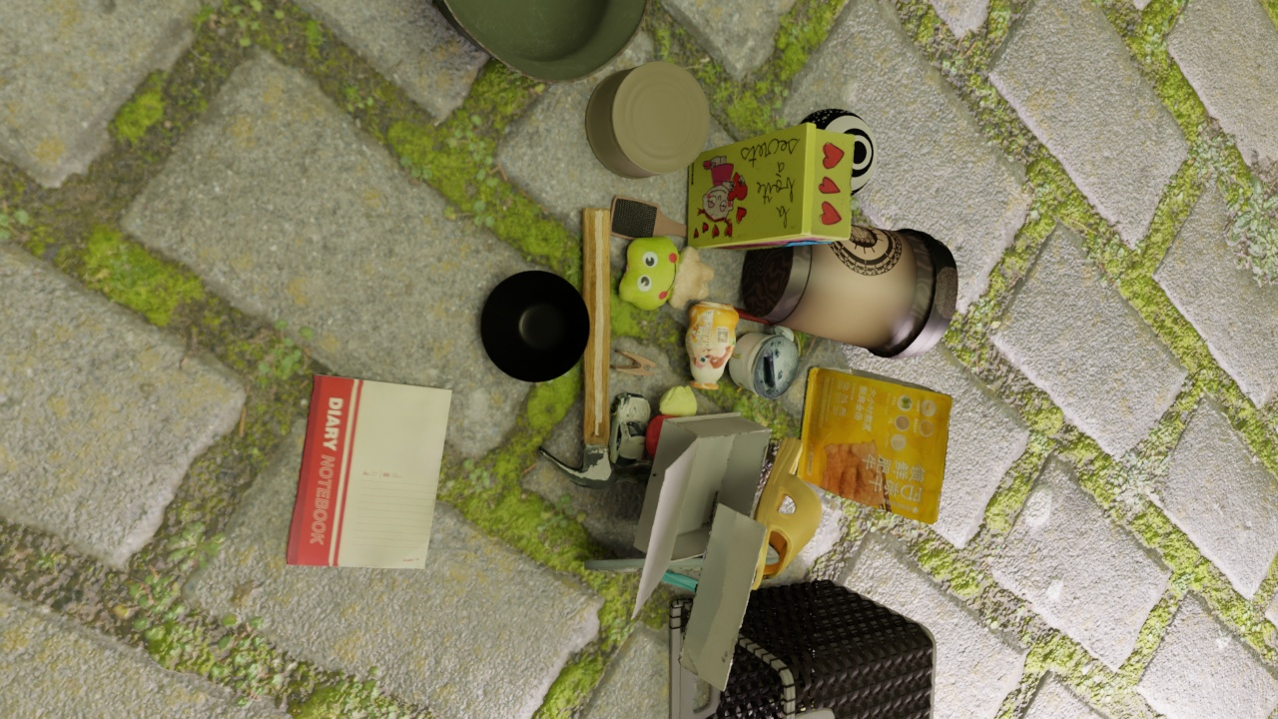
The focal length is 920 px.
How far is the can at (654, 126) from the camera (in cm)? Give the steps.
Opposite edges: (584, 119), (710, 119)
Real size ~ 14.5 cm
Size in pixels = 710 - 584 = 126 px
Distance from the camera = focal length * real size / size in pixels = 920 * 14.5 / 126 = 105.9 cm
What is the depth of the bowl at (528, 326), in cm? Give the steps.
Opposite edges: (534, 270), (534, 383)
Real size ~ 12.8 cm
Size in pixels = 383 - 270 = 113 px
Distance from the camera = focal length * real size / size in pixels = 920 * 12.8 / 113 = 104.2 cm
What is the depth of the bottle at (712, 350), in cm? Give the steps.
Opposite edges: (716, 302), (702, 389)
Real size ~ 10.9 cm
Size in pixels = sqrt((716 - 702)**2 + (389 - 302)**2) = 88 px
Distance from the camera = focal length * real size / size in pixels = 920 * 10.9 / 88 = 114.0 cm
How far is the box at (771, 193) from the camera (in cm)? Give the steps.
Opposite edges: (687, 186), (851, 186)
Real size ~ 18.8 cm
Size in pixels = 851 - 687 = 164 px
Distance from the camera = focal length * real size / size in pixels = 920 * 18.8 / 164 = 105.5 cm
